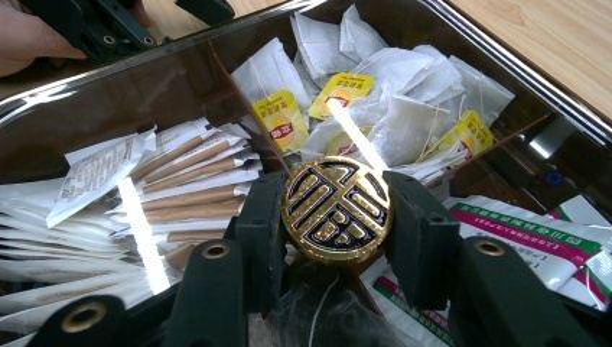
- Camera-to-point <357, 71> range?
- ~6.7 in
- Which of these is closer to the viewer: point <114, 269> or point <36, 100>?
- Point <114, 269>
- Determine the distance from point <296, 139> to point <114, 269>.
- ~3.8 in
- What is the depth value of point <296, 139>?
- ~6.4 in
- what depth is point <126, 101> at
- ~6.7 in
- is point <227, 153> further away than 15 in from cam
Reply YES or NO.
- NO
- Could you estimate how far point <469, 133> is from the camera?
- ~6.6 in
